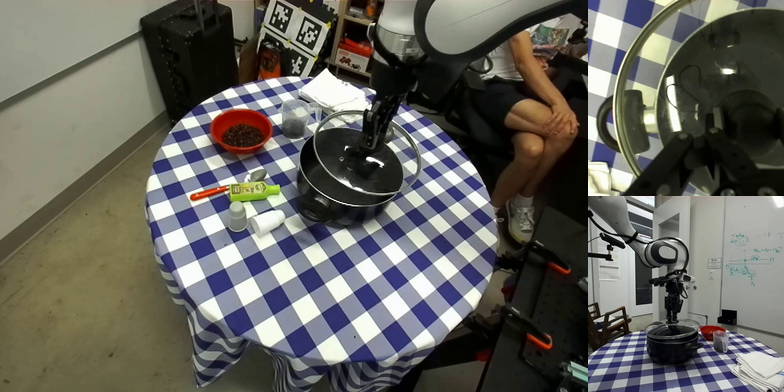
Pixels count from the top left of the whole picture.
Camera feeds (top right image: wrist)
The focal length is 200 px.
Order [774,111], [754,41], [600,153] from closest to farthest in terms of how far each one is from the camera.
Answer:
1. [774,111]
2. [754,41]
3. [600,153]

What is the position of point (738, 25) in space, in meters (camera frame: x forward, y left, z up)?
(0.206, -0.055, 0.076)

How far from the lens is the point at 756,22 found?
0.666 ft

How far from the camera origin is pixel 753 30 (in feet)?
0.670

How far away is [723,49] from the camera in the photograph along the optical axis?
0.210m

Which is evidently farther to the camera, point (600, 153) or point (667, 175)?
point (600, 153)

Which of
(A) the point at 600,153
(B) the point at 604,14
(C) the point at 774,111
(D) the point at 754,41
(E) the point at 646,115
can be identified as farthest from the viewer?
(A) the point at 600,153

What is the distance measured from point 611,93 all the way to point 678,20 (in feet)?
0.553

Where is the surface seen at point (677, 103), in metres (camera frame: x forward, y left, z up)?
(0.220, 0.009, -0.006)

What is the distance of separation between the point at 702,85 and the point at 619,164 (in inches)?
10.52

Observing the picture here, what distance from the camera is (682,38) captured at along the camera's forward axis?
0.322 m

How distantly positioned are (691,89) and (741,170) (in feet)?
0.457

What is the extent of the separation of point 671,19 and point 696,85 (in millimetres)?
154

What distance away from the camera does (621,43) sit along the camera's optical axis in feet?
1.119

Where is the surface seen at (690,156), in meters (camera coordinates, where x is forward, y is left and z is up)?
(0.115, -0.003, -0.034)

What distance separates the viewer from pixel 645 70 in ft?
1.131

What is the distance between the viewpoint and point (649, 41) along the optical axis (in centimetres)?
33.2

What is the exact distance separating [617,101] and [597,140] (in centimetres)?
20.8

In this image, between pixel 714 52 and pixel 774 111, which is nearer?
pixel 774 111

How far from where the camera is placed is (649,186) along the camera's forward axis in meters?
0.087

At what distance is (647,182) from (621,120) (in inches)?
5.59

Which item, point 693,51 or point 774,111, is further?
point 693,51

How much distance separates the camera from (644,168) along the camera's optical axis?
0.389 metres
